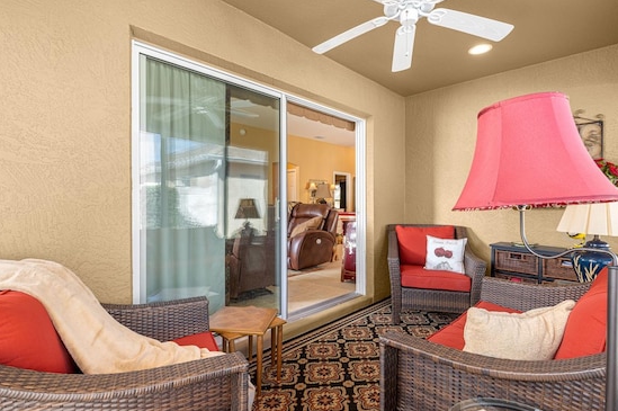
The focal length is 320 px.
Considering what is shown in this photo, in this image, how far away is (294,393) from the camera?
1.95 m

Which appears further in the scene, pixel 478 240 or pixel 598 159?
pixel 478 240

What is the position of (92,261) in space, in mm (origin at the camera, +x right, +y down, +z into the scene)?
(-1120, 291, 1692)

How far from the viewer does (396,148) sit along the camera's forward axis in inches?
159

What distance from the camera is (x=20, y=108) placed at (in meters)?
1.45

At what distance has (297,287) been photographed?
4.14 metres

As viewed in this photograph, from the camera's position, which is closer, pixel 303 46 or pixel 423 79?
pixel 303 46

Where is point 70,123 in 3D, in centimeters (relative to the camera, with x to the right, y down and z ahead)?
(-117, -41, 160)

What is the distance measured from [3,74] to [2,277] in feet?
2.93

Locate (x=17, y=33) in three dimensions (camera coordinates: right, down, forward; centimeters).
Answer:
(-129, -77, 144)

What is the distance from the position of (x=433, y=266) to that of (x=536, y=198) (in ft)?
8.79

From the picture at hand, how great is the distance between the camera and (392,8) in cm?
165

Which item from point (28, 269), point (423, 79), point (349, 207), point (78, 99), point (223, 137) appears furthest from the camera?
point (349, 207)

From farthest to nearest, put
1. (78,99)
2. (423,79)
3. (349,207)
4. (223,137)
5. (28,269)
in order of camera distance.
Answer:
1. (349,207)
2. (423,79)
3. (223,137)
4. (78,99)
5. (28,269)

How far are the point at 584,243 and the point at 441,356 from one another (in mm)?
2329

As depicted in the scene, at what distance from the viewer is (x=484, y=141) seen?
2.49 feet

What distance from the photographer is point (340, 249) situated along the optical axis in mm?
6930

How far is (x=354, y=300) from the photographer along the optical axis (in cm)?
349

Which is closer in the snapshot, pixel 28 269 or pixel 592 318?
pixel 592 318

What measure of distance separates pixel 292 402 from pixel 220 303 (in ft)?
2.81

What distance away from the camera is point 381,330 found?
2.88 metres

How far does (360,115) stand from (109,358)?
3169 millimetres

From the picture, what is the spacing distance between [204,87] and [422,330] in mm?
2714
